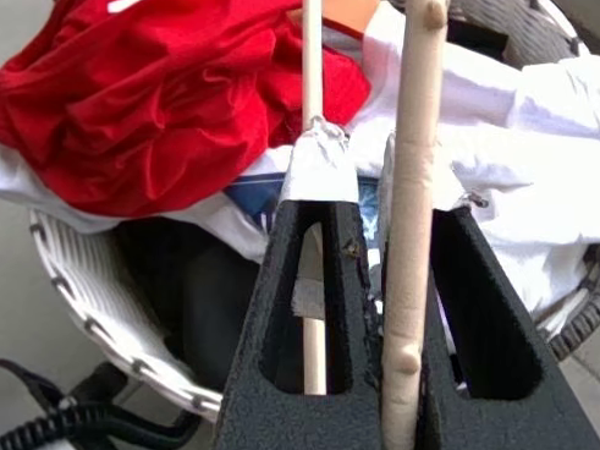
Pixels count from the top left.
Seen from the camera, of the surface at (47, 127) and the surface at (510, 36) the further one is the surface at (510, 36).
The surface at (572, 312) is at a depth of 44 centimetres.
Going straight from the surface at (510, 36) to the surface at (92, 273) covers 33 centimetres.
